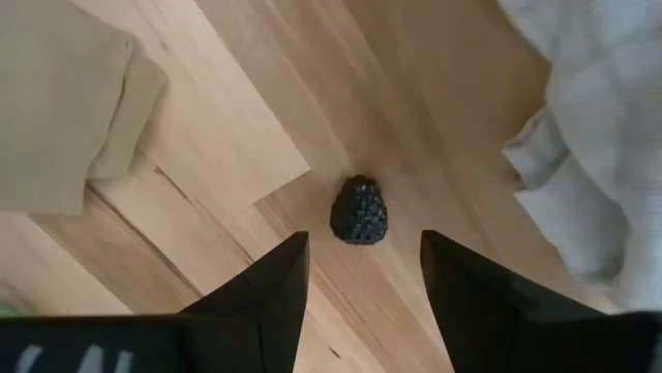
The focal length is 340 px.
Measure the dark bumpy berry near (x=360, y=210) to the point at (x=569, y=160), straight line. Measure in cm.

7.6

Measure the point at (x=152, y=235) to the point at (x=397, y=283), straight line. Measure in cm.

12.5

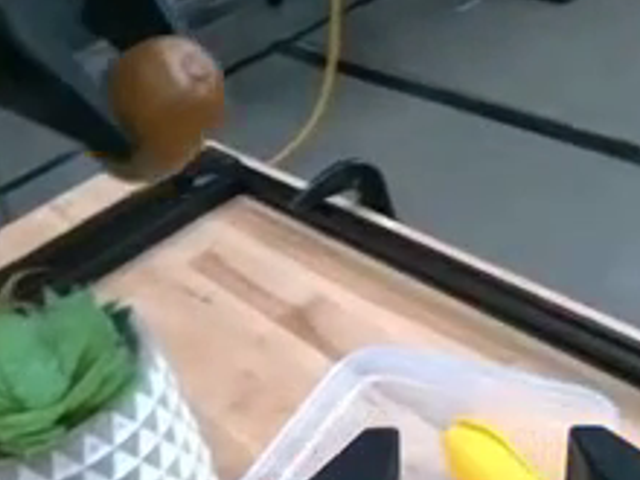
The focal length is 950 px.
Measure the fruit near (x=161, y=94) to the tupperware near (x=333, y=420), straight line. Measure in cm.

21.8

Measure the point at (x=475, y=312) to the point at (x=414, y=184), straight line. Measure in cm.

191.4

